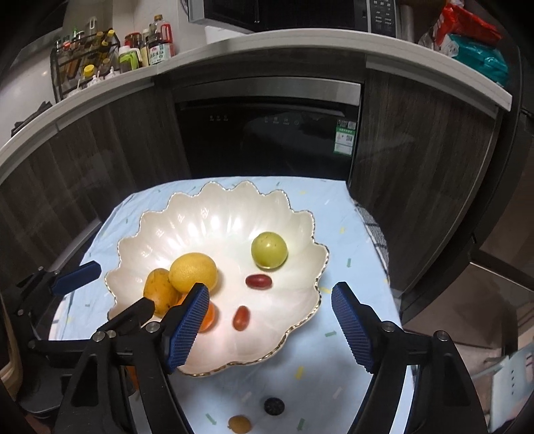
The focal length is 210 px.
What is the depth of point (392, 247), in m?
0.537
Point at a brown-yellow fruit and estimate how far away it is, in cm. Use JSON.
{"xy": [158, 289], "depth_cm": 21.9}
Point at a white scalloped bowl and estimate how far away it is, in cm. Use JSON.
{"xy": [217, 222], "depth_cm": 32.7}
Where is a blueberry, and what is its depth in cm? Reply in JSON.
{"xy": [273, 406], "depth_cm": 14.9}
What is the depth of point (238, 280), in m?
0.269
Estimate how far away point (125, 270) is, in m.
0.233
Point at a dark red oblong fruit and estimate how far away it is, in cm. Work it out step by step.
Location: (254, 280)
Edges: (245, 281), (272, 281)
Apparent size = 272 - 245 = 27 px
Physical size ~ 3.4 cm
Distance from the camera = focal length * physical size / apparent size = 210 * 3.4 / 27 = 26.4 cm
